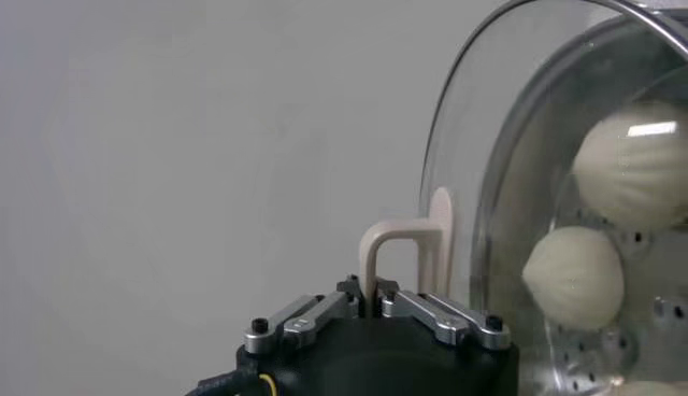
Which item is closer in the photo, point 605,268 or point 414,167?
point 605,268

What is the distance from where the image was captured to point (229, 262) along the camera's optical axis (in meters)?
0.522

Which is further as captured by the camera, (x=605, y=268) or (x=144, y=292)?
(x=144, y=292)

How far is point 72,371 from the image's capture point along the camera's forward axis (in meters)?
0.534

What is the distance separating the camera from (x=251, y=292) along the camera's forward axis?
0.521 meters

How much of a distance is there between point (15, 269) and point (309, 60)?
0.549m

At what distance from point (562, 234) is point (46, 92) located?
0.700 metres

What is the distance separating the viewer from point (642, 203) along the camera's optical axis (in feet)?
0.694

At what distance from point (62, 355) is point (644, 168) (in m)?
0.739

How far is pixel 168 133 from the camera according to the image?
522 mm

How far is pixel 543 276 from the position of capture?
271 mm

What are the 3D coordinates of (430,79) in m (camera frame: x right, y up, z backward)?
(0.120, 0.176, -0.508)

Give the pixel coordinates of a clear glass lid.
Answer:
(473, 161)

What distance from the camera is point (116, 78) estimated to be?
0.523 m

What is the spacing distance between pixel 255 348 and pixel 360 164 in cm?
38.6

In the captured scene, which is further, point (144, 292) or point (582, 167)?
point (144, 292)

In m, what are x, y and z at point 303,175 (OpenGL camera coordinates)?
(-0.064, 0.037, -0.516)

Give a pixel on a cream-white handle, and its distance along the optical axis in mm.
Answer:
(400,251), 514 mm

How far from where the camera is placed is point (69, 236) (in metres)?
0.532
